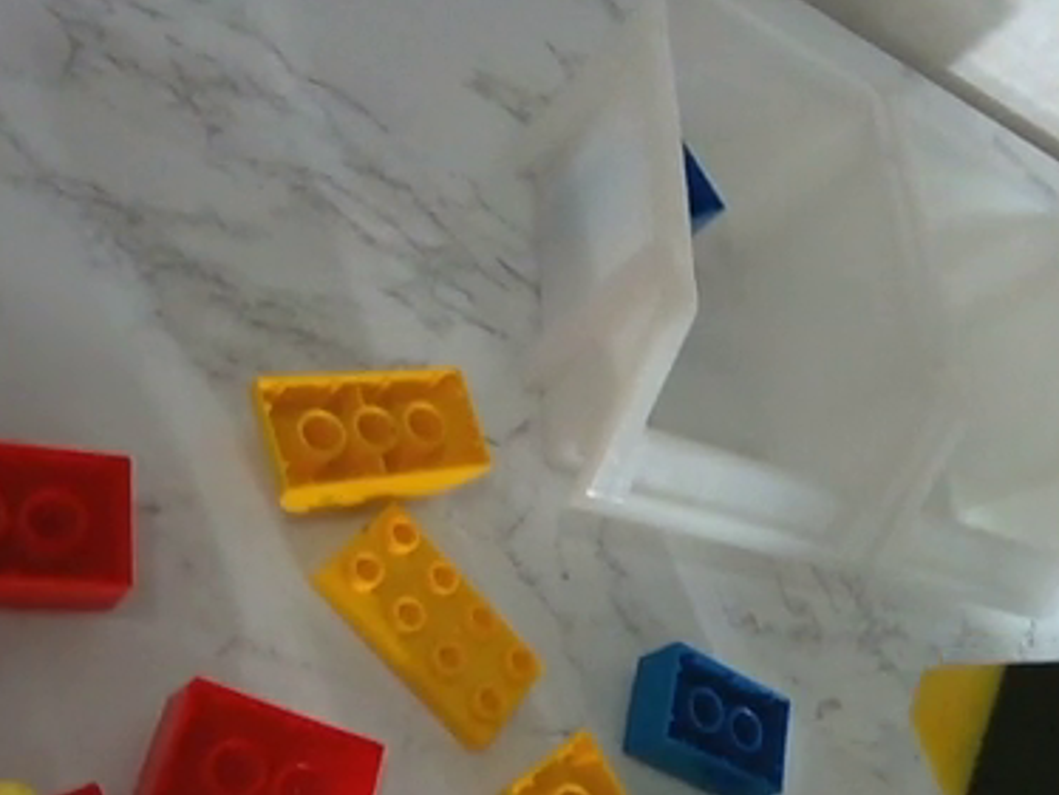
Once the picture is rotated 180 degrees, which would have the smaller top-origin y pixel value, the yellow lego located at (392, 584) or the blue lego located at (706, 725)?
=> the blue lego
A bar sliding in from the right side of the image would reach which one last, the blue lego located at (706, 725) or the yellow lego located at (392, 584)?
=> the yellow lego
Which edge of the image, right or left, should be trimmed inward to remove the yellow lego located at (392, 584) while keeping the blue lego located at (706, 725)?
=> left
